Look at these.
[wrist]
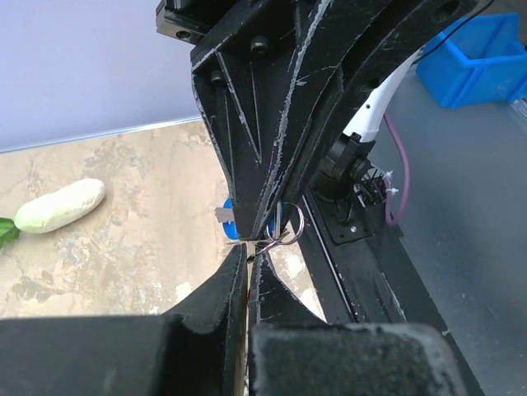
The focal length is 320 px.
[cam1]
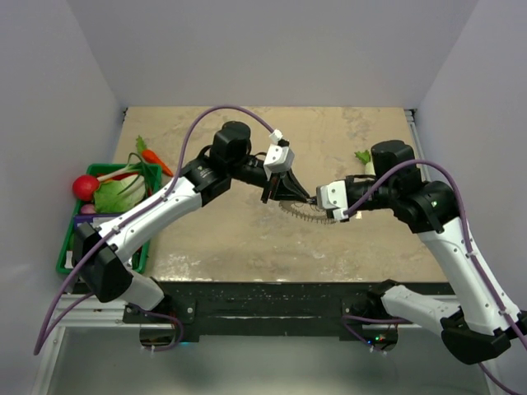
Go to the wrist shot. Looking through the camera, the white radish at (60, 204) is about 18.7 inches away.
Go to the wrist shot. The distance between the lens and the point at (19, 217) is 18.1 inches.
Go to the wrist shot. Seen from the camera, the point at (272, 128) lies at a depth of 4.9 inches.
